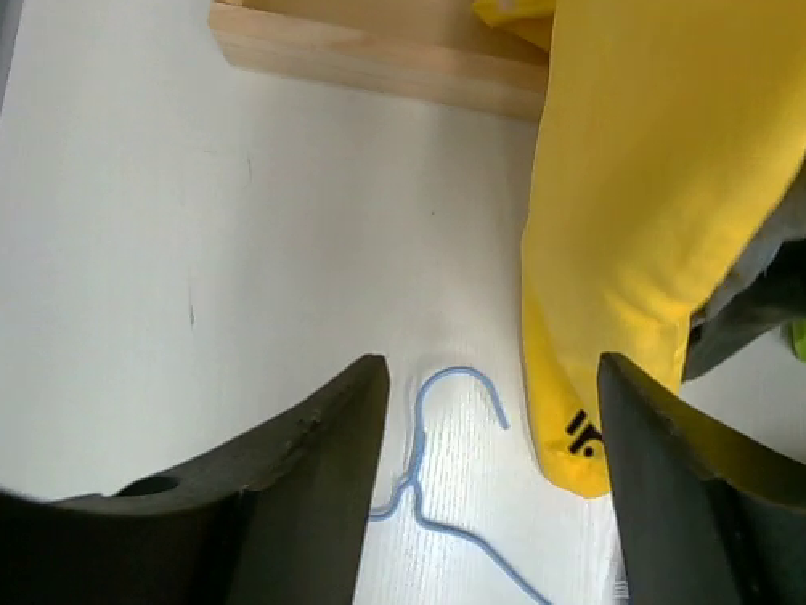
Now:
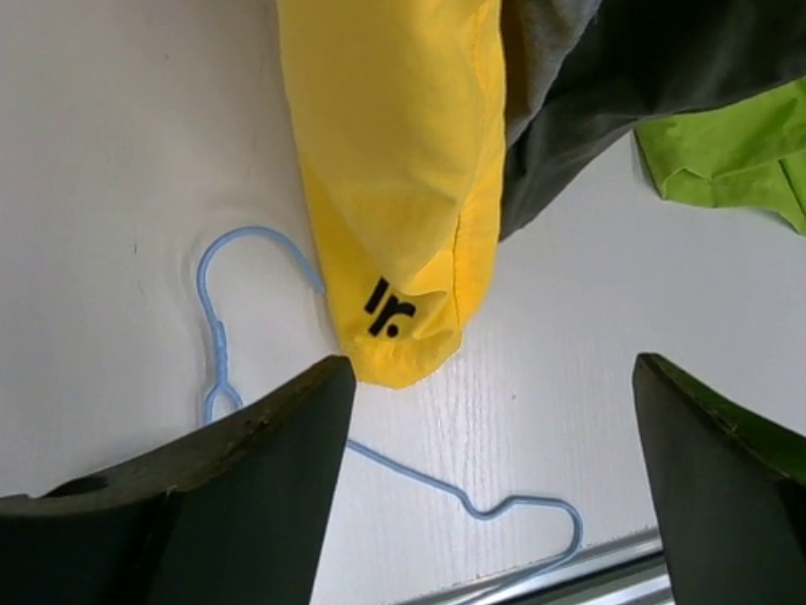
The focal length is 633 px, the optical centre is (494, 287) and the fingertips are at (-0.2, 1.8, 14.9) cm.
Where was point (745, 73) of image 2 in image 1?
out of view
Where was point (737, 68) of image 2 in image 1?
out of view
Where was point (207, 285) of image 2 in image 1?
[423, 404]
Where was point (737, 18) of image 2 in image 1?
out of view
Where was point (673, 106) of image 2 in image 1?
out of view
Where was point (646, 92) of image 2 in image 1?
out of view
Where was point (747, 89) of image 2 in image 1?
out of view
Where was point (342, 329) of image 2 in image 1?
[545, 445]
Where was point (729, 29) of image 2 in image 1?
out of view
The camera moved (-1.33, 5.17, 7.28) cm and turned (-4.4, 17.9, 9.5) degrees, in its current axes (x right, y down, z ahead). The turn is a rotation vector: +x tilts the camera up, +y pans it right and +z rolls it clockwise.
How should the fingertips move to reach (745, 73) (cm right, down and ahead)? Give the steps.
In image 1: out of view, so can't triangulate
Depth by eye ≈ 26.9 cm
Right of the camera ≈ 10.8 cm
Down from the camera ≈ -9.2 cm
Offset = (right, down, depth) - fingertips = (10.8, -9.2, 26.9) - (-0.2, 1.8, 14.9) = (11.0, -11.0, 12.0) cm
Between the fingers? no
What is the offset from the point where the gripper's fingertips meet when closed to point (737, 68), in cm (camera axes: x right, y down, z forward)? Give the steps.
In image 1: out of view, so can't triangulate
Depth by eye ≈ 26.9 cm
Right of the camera = (x - centre x) · depth / focal length = (737 - 494) · 26.9 / 633 = 10.3 cm
Down from the camera = (y - centre y) · depth / focal length = (68 - 287) · 26.9 / 633 = -9.3 cm
Offset = (right, down, depth) - fingertips = (10.3, -9.3, 26.9) - (-0.2, 1.8, 14.9) = (10.5, -11.1, 12.0) cm
Between the fingers? no
